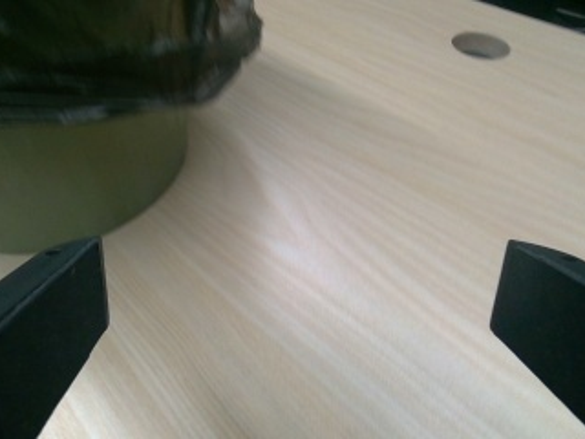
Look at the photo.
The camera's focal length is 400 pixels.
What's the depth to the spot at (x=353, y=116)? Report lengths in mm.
It's about 297 mm away.
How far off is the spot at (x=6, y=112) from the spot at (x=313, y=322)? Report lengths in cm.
Roughly 15.3 cm in a straight line.
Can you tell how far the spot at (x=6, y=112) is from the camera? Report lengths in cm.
Depth: 12.7 cm.
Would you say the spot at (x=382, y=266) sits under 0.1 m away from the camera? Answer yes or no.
No
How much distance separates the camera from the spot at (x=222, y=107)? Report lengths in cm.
Approximately 29.8 cm.
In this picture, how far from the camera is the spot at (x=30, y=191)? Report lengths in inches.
About 6.8 in.
